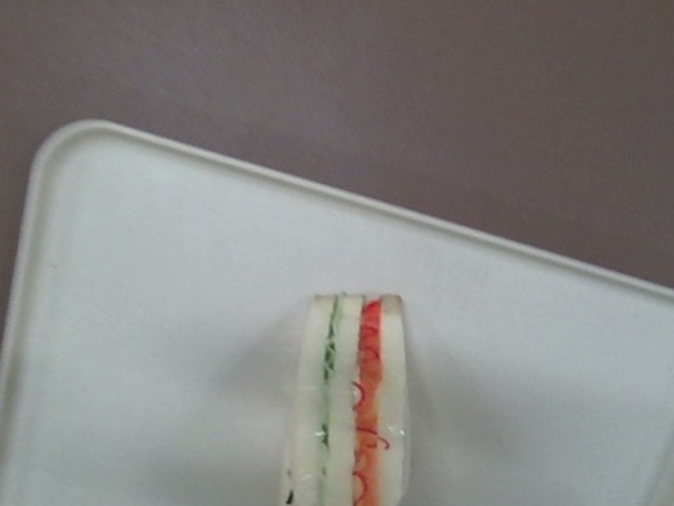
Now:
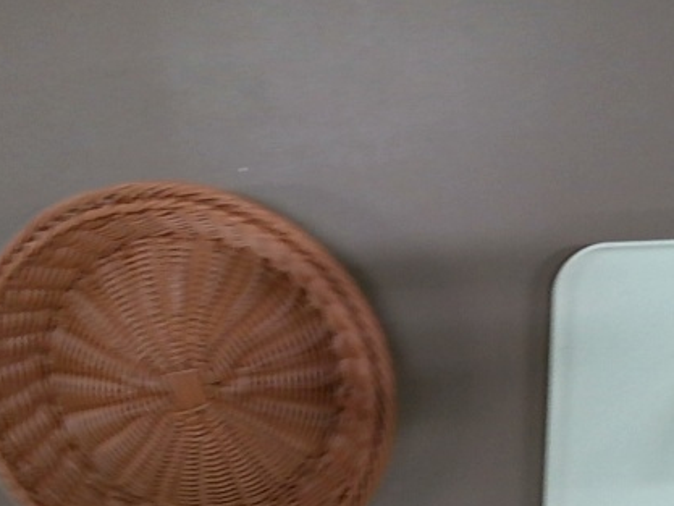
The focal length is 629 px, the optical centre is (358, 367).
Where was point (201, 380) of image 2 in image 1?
out of view
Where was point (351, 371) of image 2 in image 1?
out of view
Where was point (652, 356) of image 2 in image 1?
[169, 314]
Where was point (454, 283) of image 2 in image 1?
out of view
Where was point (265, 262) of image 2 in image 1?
out of view
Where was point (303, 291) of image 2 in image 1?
out of view
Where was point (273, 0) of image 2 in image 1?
out of view
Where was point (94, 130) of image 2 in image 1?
out of view
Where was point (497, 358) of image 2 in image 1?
out of view
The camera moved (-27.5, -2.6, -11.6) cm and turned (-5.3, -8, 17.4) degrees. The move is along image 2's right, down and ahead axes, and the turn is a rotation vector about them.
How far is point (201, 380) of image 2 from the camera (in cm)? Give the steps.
In image 1: out of view, so can't triangulate
Depth ≈ 46.1 cm
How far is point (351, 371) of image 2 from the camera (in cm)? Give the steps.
In image 1: out of view, so can't triangulate
Depth ≈ 43.2 cm
